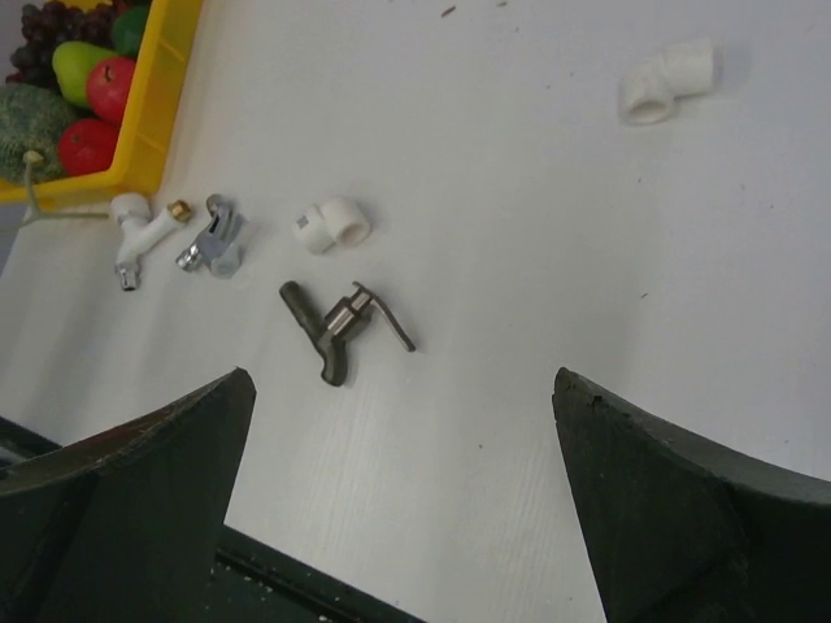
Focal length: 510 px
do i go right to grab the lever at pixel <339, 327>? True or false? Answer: False
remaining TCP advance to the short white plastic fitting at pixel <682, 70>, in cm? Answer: 26.0
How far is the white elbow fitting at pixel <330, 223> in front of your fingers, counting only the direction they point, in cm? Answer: 25.6
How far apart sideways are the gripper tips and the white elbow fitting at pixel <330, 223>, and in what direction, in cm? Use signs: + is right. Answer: -6.7
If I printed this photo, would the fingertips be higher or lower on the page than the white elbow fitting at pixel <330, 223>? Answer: Lower
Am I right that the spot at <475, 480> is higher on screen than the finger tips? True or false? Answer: False
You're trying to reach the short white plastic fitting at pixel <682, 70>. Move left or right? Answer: right
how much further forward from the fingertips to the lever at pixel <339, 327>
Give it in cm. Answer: 17.6
